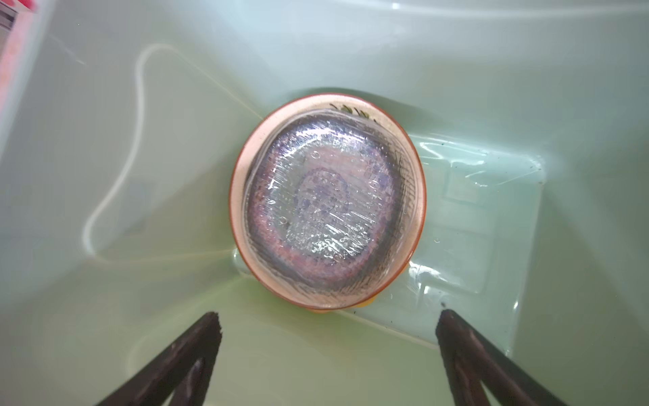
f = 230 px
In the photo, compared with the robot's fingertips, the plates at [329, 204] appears higher.
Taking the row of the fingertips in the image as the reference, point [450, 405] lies below it.
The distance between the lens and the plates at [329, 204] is 22.3 cm.
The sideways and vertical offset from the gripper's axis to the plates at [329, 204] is 0.4 cm right and 2.1 cm down.
